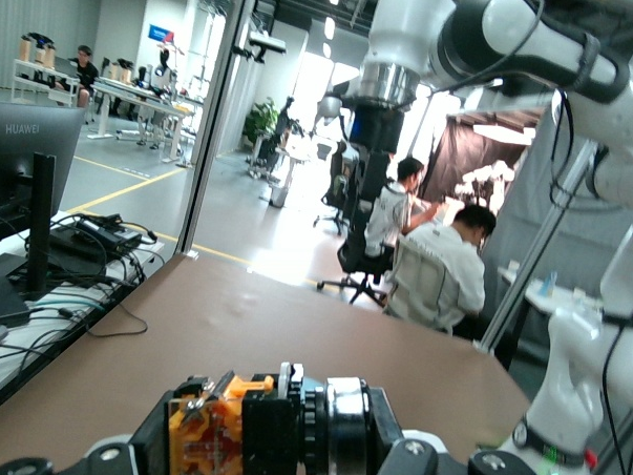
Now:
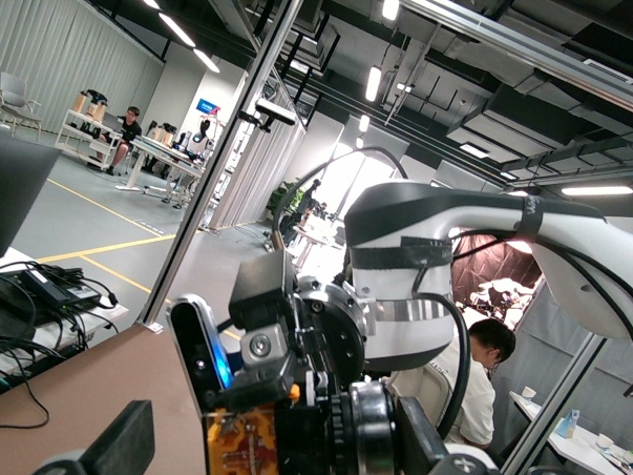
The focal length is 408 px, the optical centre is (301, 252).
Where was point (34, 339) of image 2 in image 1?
[107, 275]
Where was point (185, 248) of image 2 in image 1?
[206, 180]
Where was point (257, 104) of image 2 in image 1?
[250, 37]
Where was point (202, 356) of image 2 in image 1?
moved
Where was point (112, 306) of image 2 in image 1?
[154, 241]
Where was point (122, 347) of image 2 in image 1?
[174, 272]
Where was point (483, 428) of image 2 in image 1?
[476, 297]
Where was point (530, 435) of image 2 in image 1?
[514, 288]
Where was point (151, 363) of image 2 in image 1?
[201, 280]
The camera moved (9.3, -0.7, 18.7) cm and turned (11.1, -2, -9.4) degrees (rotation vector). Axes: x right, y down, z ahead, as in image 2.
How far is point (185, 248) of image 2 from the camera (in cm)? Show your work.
Same point in image 1: (206, 180)
Lens distortion: small
Corrected for the turn = (206, 180) rotated by (-11.1, 2, 9.4) degrees = (229, 247)
Shift in x = 229 − 185 = 44 px
Pixels from centre = 229 − 301 = -72 px
Depth = (focal length × move right − pixels from centre × move ahead) / shift = (408 × 9.3 − (-72) × 18.7) / 44 = (3794.4 − (-1346.4)) / 44 = 5140.8 / 44 = 116.8 cm
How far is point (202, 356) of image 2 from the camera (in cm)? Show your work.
Same point in image 1: it moved, so can't triangulate
Depth by eye ≈ 17.9 cm
